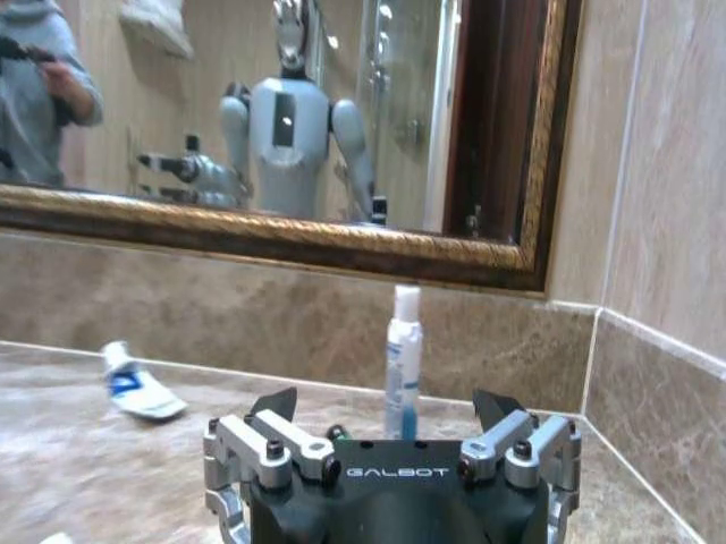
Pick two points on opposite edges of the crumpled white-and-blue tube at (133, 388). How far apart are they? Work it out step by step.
Physical span ≈ 5.7 cm
Edge pixels: (117, 405), (149, 373)
Span in the image = √((149 - 117)² + (405 - 373)²) = 45 px
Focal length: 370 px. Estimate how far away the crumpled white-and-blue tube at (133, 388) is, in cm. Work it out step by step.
Depth = focal length × physical span / span in the image = 370 × 5.7 / 45 = 46.9 cm
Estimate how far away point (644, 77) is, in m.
0.480
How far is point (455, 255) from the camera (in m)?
0.509
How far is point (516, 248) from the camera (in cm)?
50.8
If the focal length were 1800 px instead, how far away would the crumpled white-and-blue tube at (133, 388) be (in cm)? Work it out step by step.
Depth = focal length × physical span / span in the image = 1800 × 5.7 / 45 = 228.0 cm
